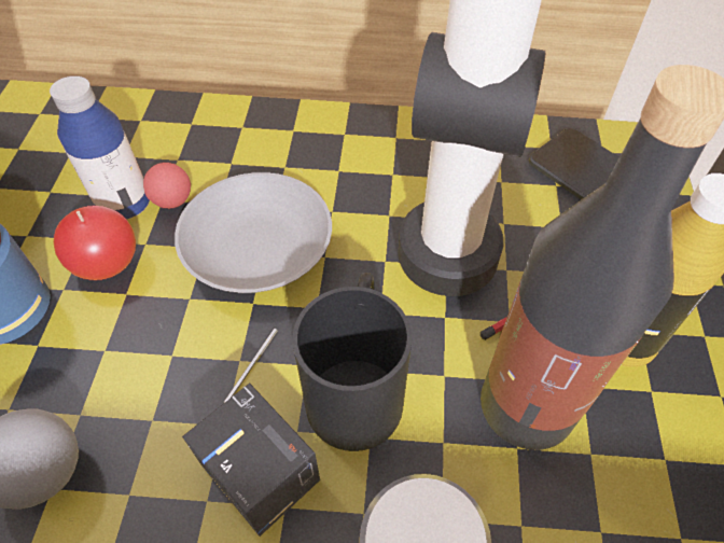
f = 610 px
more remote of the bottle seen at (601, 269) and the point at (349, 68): the point at (349, 68)
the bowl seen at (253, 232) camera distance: 576 mm
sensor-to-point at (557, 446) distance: 457 mm
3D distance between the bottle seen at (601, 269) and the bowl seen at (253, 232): 359 mm
